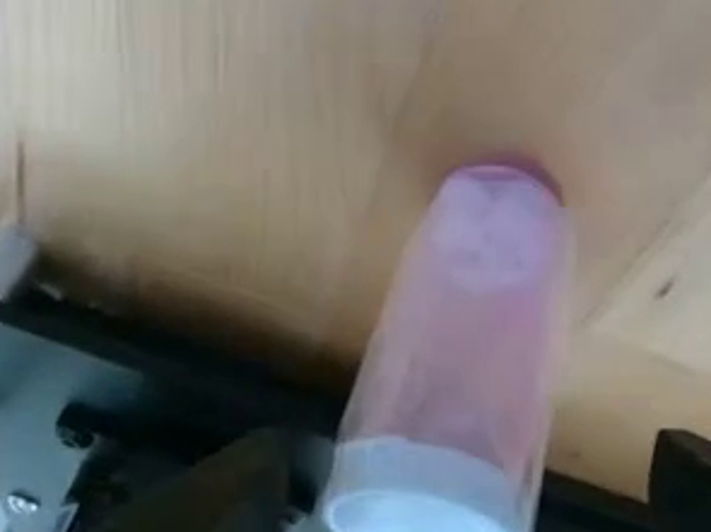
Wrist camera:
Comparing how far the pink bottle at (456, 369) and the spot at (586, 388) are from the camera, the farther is the spot at (586, 388).
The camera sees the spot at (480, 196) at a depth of one hundred twenty-four millimetres.
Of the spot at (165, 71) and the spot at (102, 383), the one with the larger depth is the spot at (102, 383).
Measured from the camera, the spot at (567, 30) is one hundred eight millimetres away.
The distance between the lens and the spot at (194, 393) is one hundred seventy millimetres.
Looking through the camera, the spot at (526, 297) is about one hundred ten millimetres away.
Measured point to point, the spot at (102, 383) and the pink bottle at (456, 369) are one hundred one millimetres apart.
